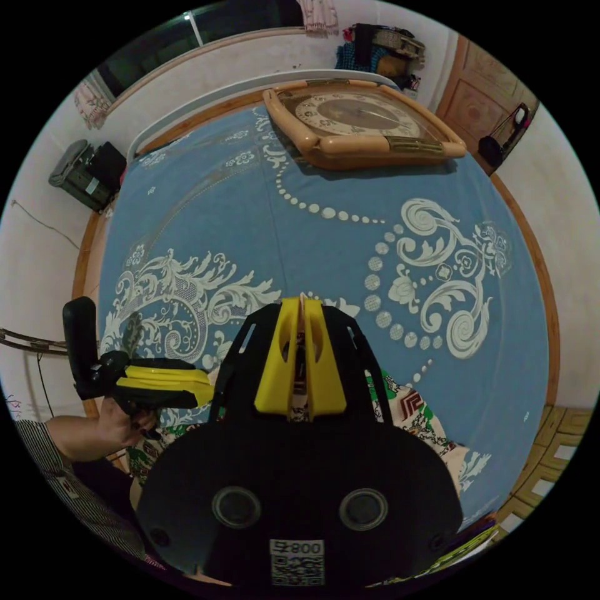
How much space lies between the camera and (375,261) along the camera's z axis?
0.247 metres

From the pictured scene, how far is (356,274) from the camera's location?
24.6 centimetres

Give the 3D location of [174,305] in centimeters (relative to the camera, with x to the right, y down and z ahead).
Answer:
(-22.2, -0.1, 25.8)

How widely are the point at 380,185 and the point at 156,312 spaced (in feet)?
1.569

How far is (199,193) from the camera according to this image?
292 mm

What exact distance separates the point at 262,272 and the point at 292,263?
0.048m

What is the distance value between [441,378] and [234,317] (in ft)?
1.095

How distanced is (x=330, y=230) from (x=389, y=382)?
0.791ft

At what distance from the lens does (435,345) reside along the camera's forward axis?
0.715 ft

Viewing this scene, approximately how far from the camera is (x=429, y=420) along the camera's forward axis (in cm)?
18.4

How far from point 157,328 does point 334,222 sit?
1.178 ft

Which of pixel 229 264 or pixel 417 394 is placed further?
pixel 229 264

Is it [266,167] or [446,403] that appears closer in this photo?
[446,403]

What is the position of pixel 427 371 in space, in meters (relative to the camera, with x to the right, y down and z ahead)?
(0.186, 0.098, 0.214)

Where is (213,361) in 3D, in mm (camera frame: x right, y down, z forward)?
(-136, 84, 240)

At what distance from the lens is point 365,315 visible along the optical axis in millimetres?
236

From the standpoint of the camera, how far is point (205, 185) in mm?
295

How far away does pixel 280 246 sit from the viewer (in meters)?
0.262

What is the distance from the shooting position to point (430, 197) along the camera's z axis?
0.256 metres

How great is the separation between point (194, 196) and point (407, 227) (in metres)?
0.423
